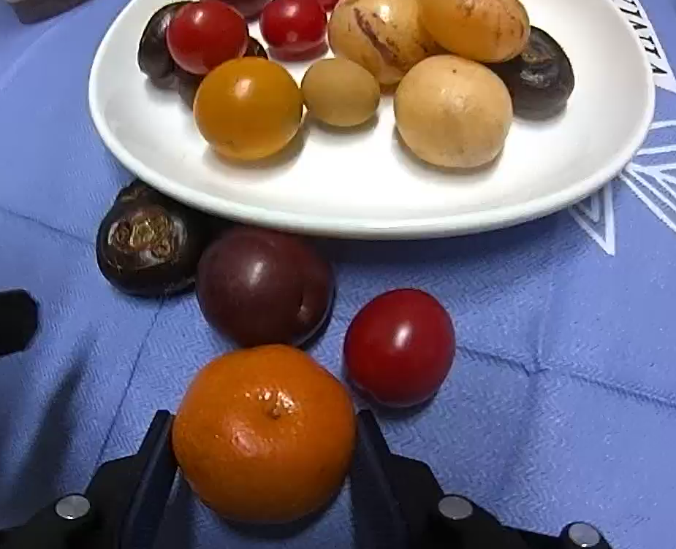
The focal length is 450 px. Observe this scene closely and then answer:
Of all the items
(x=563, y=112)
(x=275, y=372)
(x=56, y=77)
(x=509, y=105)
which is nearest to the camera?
(x=275, y=372)

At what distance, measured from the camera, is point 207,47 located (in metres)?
0.14

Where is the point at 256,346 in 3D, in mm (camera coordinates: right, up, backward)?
(-23, -20, -123)

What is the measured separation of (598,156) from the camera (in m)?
0.13

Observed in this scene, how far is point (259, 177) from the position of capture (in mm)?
163

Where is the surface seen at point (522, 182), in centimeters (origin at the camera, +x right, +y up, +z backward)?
(6.5, 3.2, -14.6)

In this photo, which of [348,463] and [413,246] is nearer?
[348,463]

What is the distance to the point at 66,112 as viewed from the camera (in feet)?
0.70

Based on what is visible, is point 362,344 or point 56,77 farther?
point 56,77

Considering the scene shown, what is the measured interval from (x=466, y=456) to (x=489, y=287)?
56mm

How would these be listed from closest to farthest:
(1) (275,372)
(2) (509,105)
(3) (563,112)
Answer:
(1) (275,372) → (2) (509,105) → (3) (563,112)

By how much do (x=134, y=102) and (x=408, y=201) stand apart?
0.422 feet

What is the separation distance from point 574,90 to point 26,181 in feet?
0.90

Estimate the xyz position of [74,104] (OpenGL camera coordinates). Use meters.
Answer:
(-0.147, 0.103, -0.215)

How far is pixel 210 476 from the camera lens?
0.09m

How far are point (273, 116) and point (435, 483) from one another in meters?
0.12

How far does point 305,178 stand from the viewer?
162 mm

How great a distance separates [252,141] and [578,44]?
6.66 inches

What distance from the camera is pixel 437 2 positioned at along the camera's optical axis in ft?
0.43

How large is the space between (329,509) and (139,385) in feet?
0.25

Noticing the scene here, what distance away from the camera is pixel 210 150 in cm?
17.3

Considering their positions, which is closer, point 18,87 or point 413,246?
point 413,246

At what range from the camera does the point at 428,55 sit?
6.19 inches
